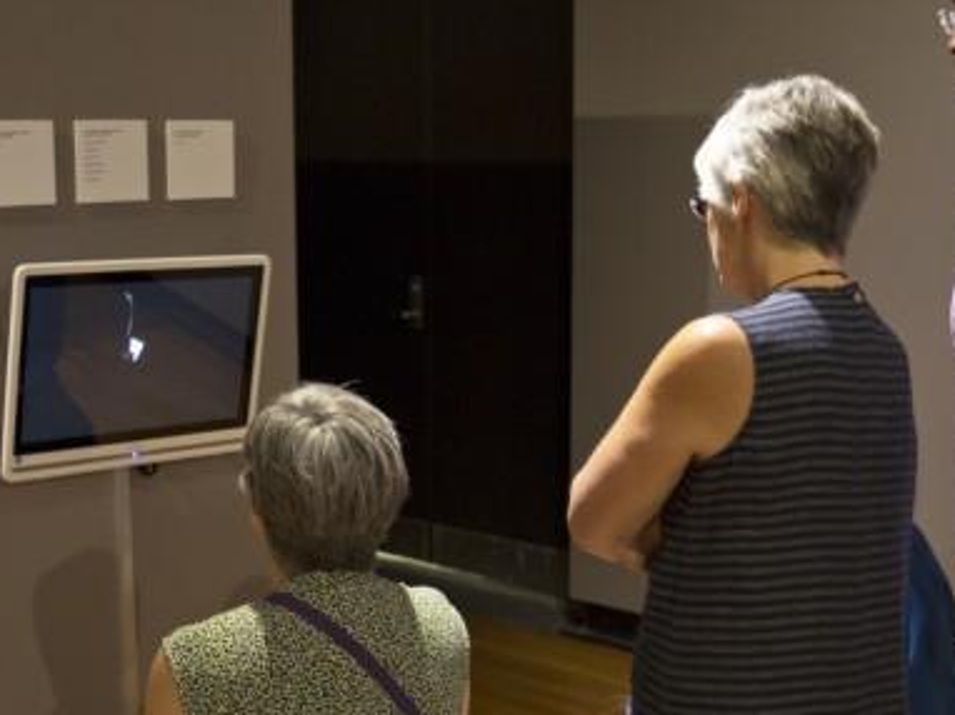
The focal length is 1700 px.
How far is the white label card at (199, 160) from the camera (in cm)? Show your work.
Edges: (199, 119), (199, 201)
True size: about 17.4 cm
Size in pixels = 201 - 119 = 82 px
Distance from the camera = focal length * true size / size in pixels = 1700 * 17.4 / 82 = 360.7 cm
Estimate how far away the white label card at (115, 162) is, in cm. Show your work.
Edges: (110, 118), (110, 204)
True size: about 17.3 cm
Size in pixels = 204 - 118 = 86 px
Distance from the camera = focal length * true size / size in pixels = 1700 * 17.3 / 86 = 342.0 cm
